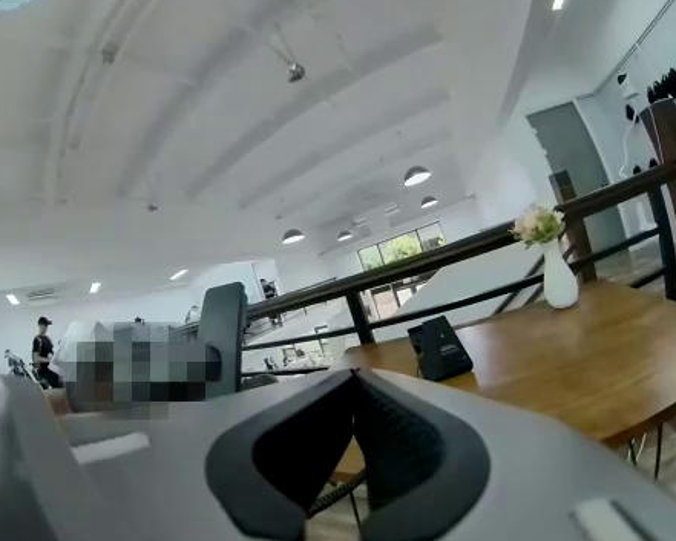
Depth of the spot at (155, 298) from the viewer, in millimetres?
4989

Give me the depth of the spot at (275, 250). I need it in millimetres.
6575

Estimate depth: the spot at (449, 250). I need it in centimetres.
93.6

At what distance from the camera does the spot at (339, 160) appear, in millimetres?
5053

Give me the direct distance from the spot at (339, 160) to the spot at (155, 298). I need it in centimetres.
555.5

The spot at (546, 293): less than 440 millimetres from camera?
no

